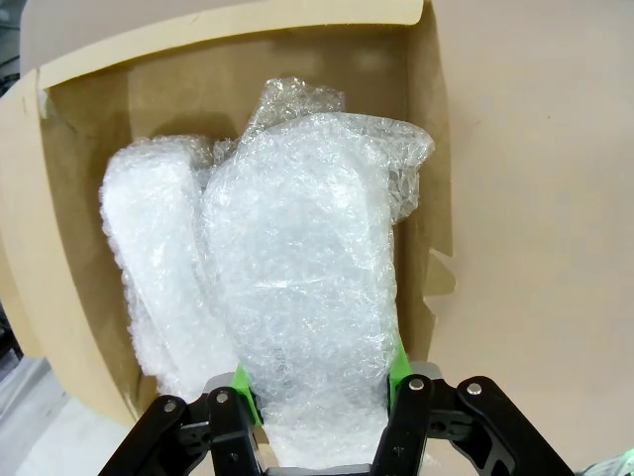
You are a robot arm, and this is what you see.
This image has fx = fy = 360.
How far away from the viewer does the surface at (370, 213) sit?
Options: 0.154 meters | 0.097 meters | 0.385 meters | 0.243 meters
0.097 meters
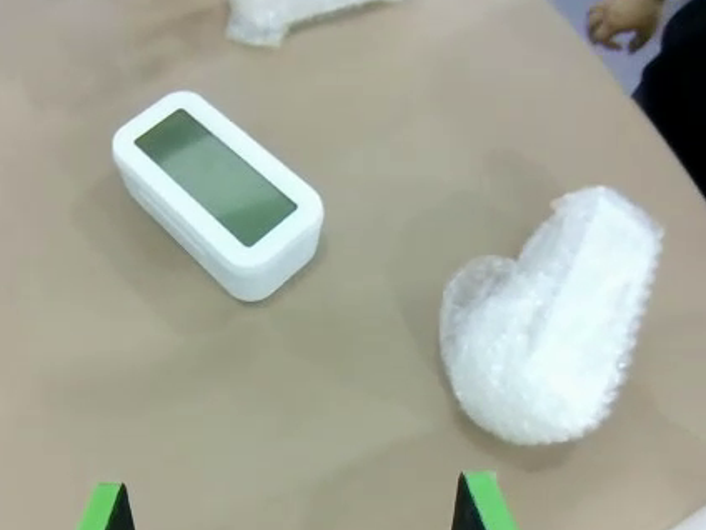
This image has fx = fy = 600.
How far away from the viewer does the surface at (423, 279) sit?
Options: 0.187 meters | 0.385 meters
0.385 meters
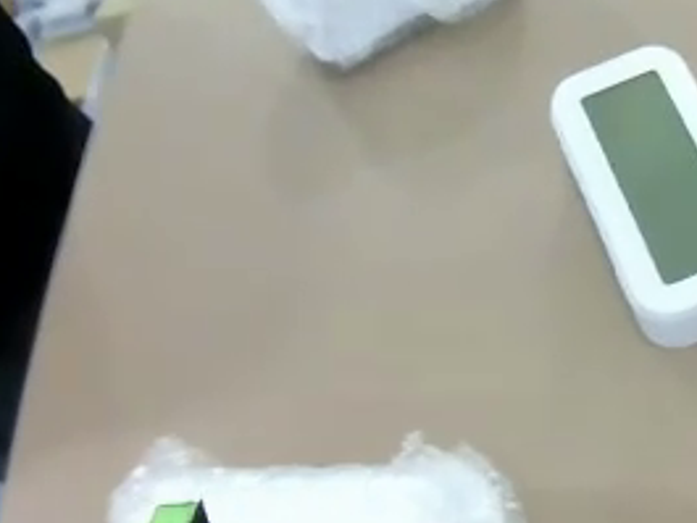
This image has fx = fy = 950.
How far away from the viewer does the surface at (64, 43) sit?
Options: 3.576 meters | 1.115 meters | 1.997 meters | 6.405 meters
1.997 meters
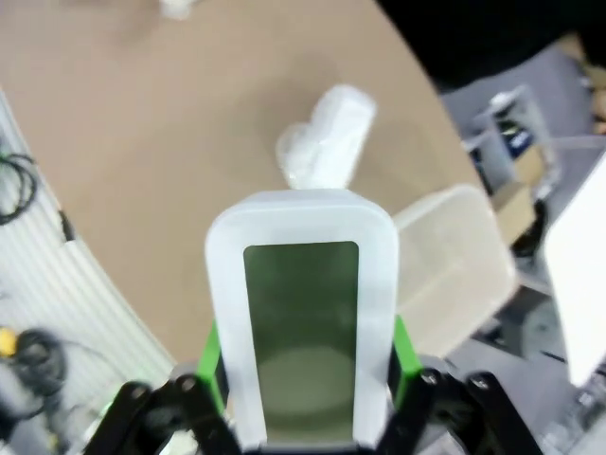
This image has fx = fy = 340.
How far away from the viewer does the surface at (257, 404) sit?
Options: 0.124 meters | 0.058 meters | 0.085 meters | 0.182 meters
0.124 meters
